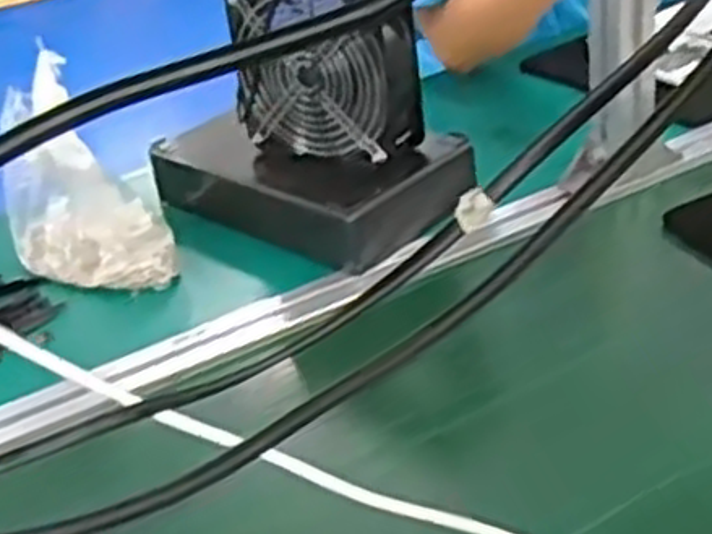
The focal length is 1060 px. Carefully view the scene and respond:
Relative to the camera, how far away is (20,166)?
2.821 feet

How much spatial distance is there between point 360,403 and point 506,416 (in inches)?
3.85

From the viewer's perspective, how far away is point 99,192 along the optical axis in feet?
2.79

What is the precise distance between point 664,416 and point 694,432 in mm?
21

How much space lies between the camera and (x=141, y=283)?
0.85m

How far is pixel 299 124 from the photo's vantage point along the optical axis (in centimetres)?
86.8

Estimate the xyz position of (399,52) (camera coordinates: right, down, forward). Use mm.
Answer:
(35, -169, 830)

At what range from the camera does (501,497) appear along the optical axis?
2.142 ft

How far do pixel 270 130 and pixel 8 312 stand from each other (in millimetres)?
250

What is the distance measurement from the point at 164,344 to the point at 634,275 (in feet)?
1.13

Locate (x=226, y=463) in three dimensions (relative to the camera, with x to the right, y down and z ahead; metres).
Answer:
(-0.039, 0.060, 0.338)

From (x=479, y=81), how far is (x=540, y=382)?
51.0 centimetres

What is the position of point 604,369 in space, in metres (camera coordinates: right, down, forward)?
(0.164, 0.067, 0.696)

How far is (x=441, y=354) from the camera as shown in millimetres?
739

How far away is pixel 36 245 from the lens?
883 mm

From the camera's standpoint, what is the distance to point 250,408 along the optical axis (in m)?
0.61

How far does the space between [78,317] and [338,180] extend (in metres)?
0.23

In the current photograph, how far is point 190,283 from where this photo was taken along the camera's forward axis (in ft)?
2.84
